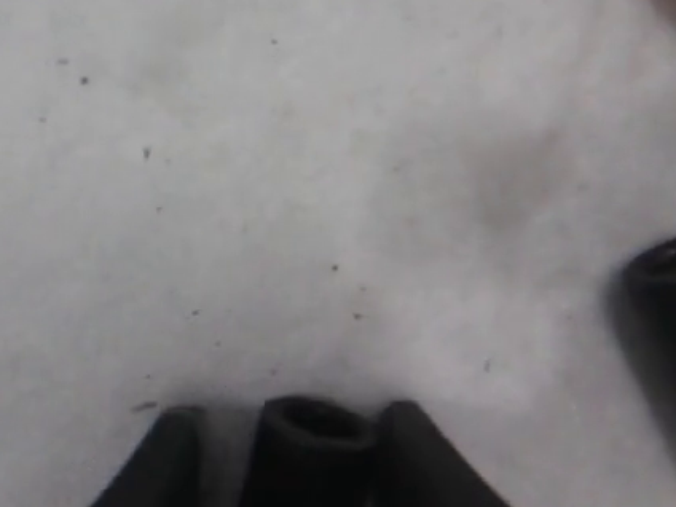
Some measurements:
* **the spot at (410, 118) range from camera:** 4.4 inches
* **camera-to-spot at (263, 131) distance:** 4.4 inches
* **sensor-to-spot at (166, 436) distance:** 4.0 inches
